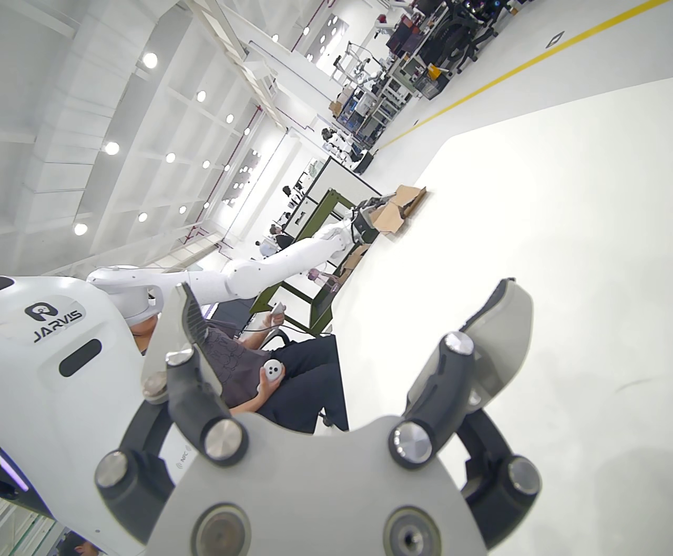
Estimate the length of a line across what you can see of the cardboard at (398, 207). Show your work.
Actual size: about 14.5 cm
Edges: (377, 229), (418, 188)
Size in pixels = sqrt((418 - 377)^2 + (229 - 188)^2) = 58 px
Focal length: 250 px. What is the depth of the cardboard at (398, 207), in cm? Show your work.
Depth = focal length * actual size / size in pixels = 250 * 14.5 / 58 = 62.5 cm
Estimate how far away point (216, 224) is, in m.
6.626
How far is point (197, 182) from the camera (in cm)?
611.8
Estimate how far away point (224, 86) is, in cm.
527.9
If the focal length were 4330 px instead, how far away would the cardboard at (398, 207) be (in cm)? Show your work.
Depth = focal length * actual size / size in pixels = 4330 * 14.5 / 58 = 1082.5 cm
